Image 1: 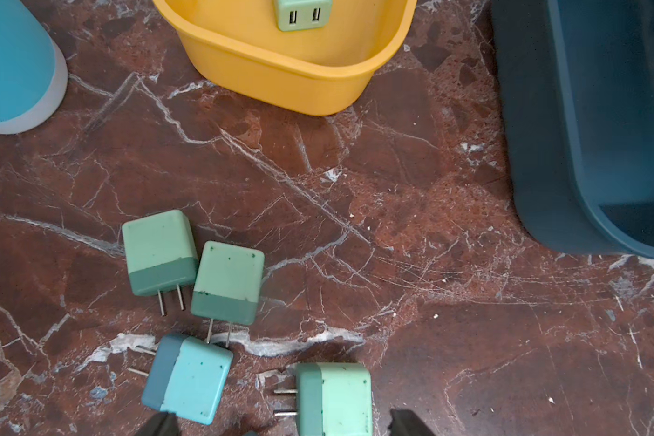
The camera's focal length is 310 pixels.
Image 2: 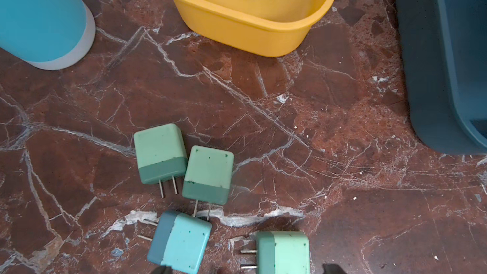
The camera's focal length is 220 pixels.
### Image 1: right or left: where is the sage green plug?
left

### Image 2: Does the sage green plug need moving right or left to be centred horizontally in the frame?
right

